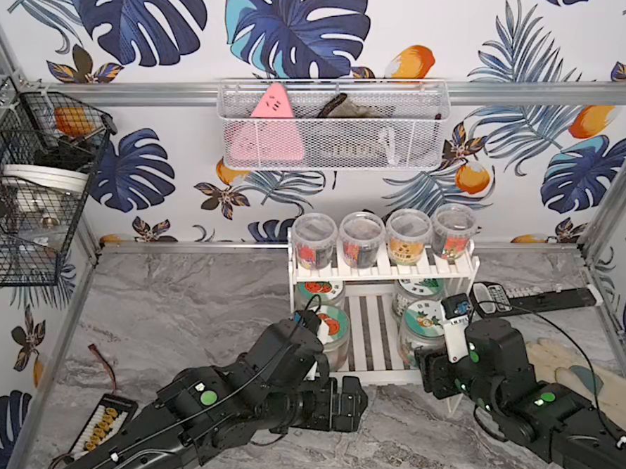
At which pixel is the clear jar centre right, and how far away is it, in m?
(455, 226), 0.798 m
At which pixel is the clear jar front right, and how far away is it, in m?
(409, 231), 0.795 m
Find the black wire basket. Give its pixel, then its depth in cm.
(23, 202), 92.6 cm
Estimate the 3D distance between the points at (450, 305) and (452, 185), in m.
0.500
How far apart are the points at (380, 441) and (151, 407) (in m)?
0.544
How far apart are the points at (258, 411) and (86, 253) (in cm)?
88.7
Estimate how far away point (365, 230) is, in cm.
79.3
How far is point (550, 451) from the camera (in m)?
0.583
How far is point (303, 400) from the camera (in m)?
0.616
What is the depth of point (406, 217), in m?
0.814
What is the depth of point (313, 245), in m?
0.775
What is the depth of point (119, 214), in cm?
121.1
